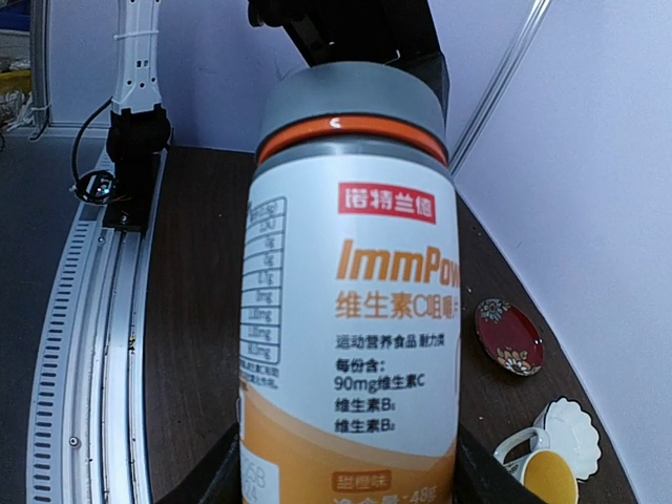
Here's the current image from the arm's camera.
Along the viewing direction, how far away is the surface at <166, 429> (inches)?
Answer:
around 11.6 inches
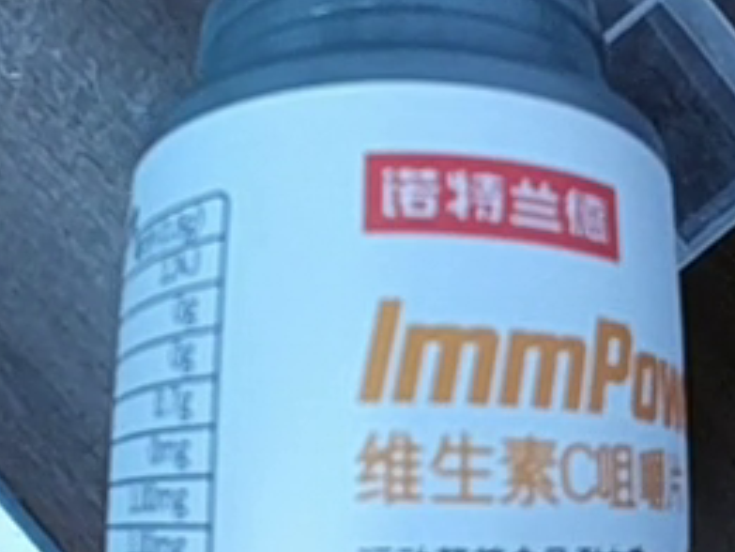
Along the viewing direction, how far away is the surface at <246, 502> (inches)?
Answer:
around 2.5 inches
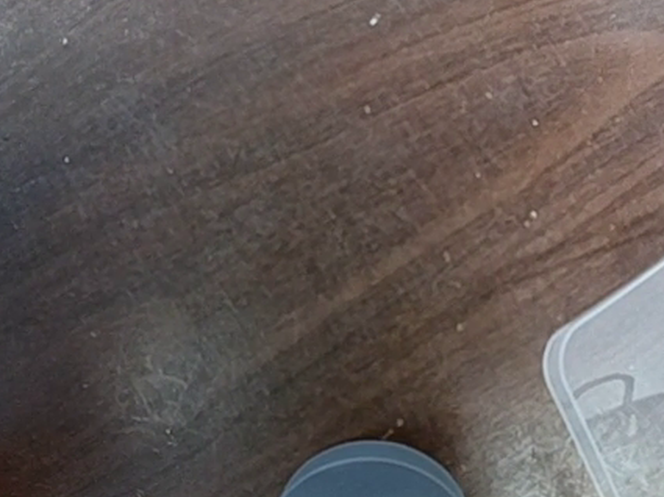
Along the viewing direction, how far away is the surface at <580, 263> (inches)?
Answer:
around 5.0 inches
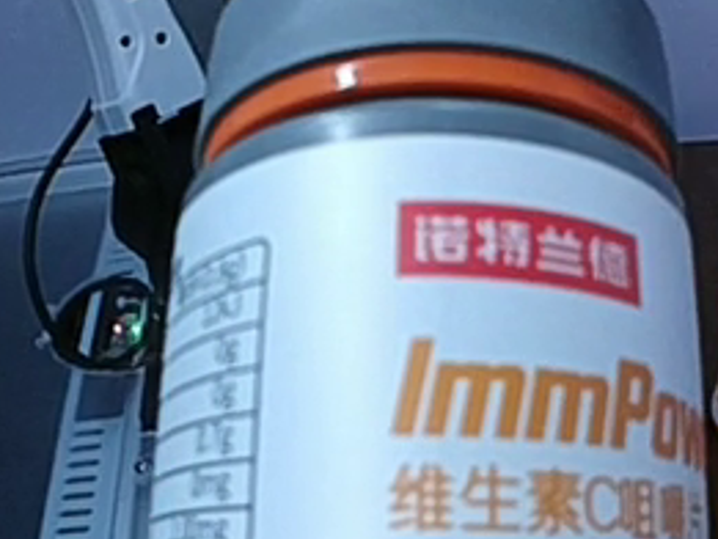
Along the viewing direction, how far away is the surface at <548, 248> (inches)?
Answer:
around 2.7 inches
